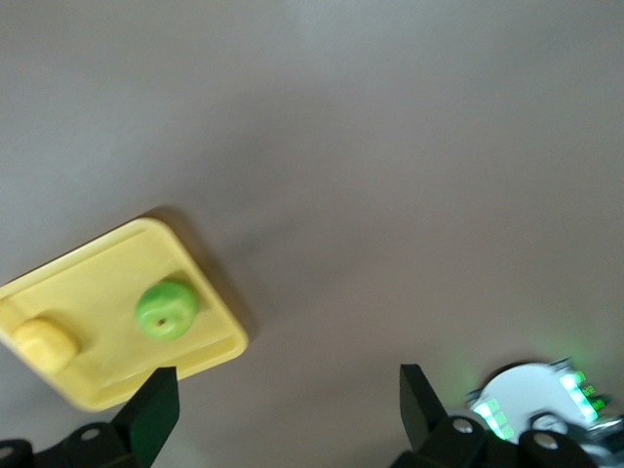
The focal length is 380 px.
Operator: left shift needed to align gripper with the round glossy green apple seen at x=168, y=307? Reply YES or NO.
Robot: YES
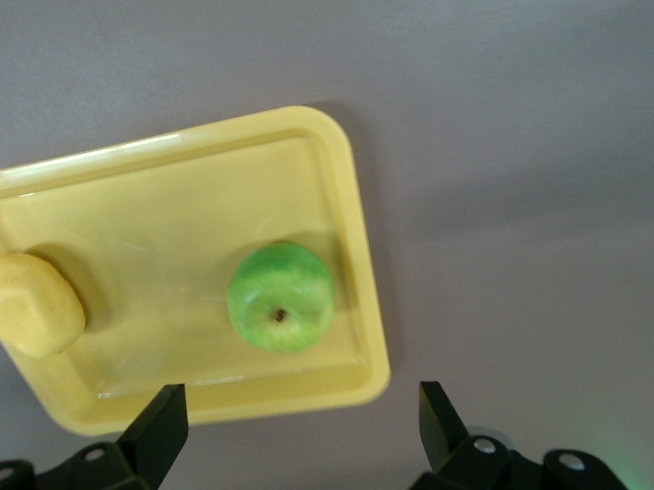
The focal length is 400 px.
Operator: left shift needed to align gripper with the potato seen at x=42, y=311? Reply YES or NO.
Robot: YES
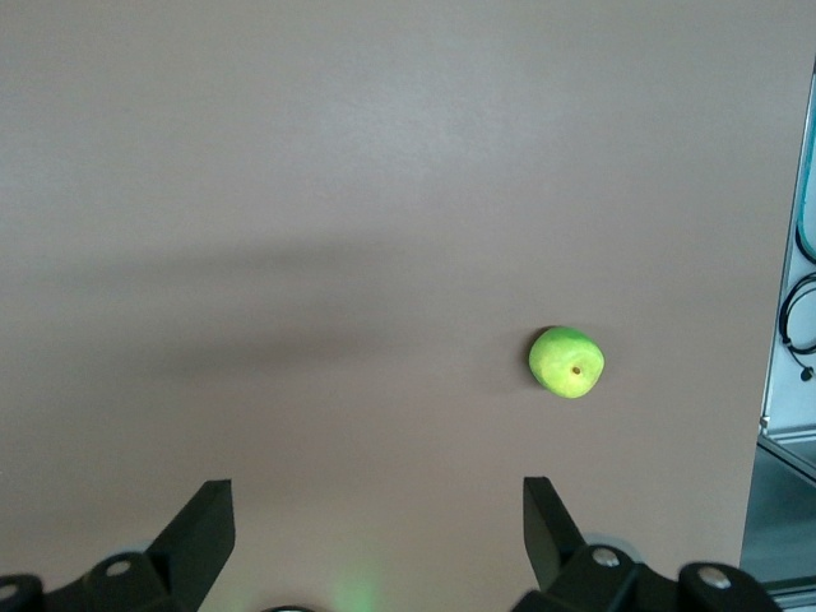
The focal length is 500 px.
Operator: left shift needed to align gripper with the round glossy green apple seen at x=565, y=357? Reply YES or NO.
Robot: NO
